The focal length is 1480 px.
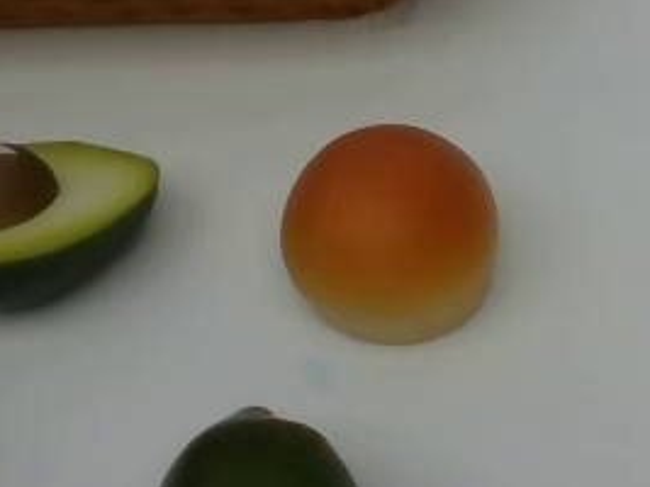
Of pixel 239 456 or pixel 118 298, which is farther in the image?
pixel 118 298

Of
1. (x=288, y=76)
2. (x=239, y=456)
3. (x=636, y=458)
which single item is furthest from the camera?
(x=288, y=76)

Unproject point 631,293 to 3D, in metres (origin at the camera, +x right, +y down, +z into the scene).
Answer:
(0.096, 0.016, 0.470)

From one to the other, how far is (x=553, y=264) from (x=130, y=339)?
0.137 metres

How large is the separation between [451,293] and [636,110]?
4.84 inches

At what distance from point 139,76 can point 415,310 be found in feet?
0.535

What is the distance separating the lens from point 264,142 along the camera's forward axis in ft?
1.703

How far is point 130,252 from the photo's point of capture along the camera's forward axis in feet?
1.610

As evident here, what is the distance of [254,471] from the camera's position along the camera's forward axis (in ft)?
1.212

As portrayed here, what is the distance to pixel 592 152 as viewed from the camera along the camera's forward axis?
20.01 inches

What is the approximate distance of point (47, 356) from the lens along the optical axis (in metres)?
0.465

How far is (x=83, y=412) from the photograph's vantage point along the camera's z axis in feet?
1.481

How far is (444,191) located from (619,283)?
0.073m

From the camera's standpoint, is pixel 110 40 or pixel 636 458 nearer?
pixel 636 458

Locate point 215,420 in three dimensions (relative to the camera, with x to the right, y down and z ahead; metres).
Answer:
(-0.033, 0.053, 0.448)

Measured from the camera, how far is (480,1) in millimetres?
561

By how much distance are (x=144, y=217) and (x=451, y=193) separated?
9.8 cm

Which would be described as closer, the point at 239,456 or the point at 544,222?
the point at 239,456

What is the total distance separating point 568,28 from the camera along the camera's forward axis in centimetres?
54.9

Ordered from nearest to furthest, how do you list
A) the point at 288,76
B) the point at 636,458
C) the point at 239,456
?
the point at 239,456 < the point at 636,458 < the point at 288,76

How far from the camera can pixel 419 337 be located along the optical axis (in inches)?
17.91

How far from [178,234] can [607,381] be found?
0.147 m

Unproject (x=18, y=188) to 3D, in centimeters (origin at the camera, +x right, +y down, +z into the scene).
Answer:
(-9.3, -1.7, 45.0)
